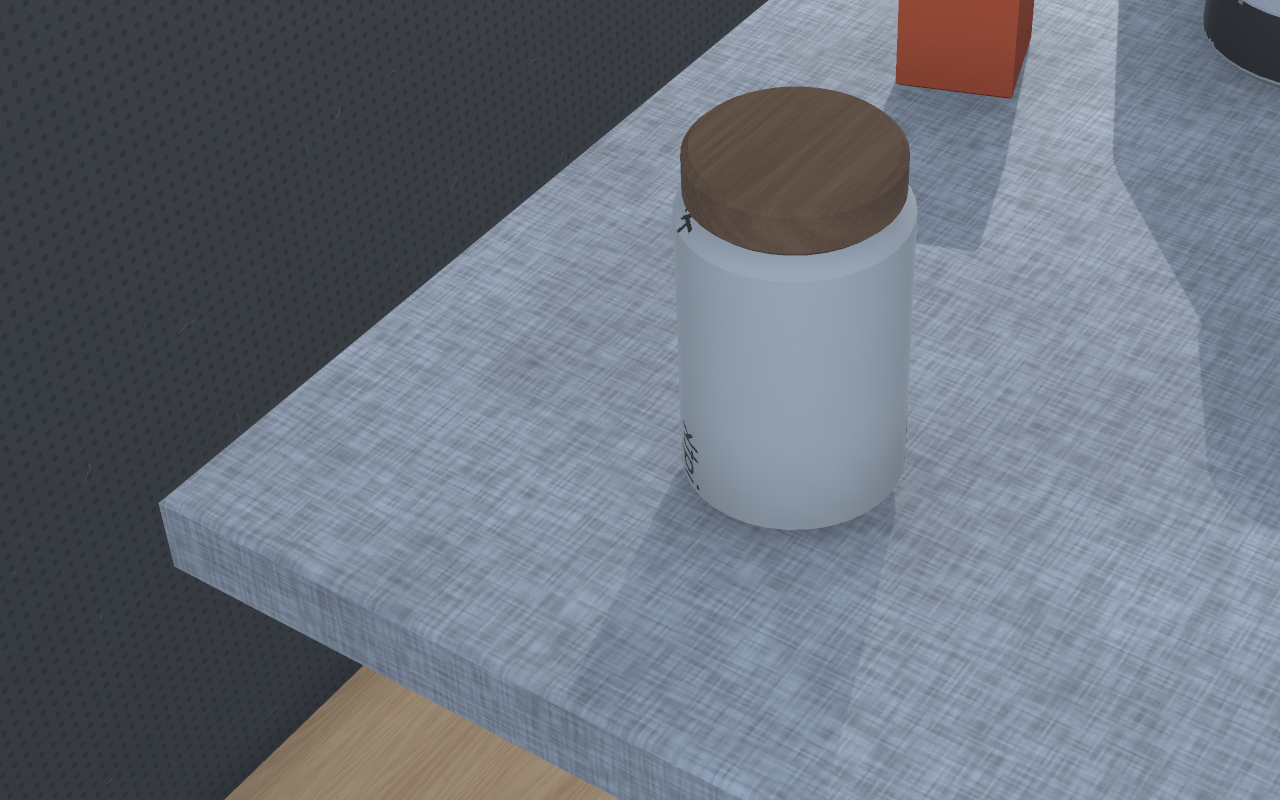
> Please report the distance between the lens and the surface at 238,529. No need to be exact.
The surface at 238,529 has a depth from the camera of 0.63 m.
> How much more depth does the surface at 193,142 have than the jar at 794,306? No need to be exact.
The range offset of the surface at 193,142 beyond the jar at 794,306 is 0.58 m.
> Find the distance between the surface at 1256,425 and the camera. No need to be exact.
Seen from the camera, the surface at 1256,425 lies at a depth of 0.65 m.
